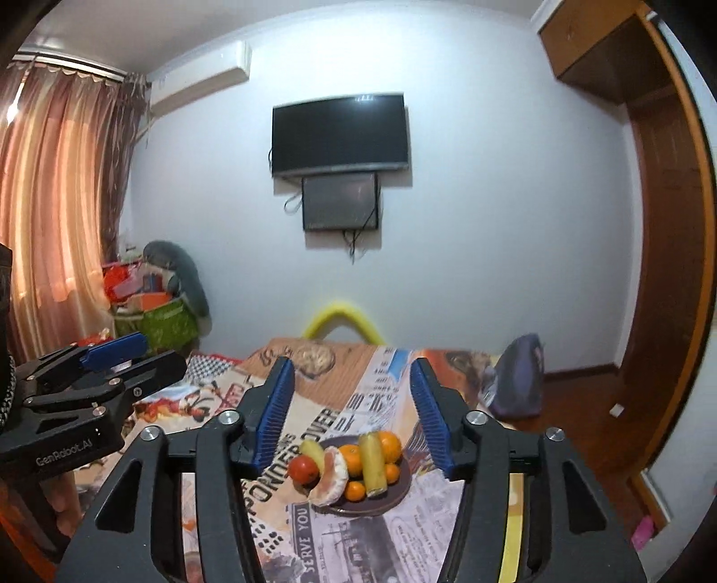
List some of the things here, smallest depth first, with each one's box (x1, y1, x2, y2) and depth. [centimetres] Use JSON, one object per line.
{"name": "peeled pomelo segment", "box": [308, 447, 349, 507], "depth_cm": 34.8}
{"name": "orange fruit", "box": [344, 481, 366, 502], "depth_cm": 35.4}
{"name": "dark round plate", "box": [317, 436, 411, 517], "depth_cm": 36.4}
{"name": "orange fruit", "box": [384, 463, 400, 484], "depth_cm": 39.1}
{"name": "orange fruit", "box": [338, 444, 363, 478], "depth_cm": 42.0}
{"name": "orange fruit", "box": [379, 431, 402, 464], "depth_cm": 42.3}
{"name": "black flat screen television", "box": [272, 94, 409, 177], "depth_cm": 124.3}
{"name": "pink object", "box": [113, 270, 143, 298], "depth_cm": 135.2}
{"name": "green bag", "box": [114, 298, 199, 352], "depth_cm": 145.1}
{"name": "yellow curved chair back", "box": [302, 302, 385, 345], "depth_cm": 153.4}

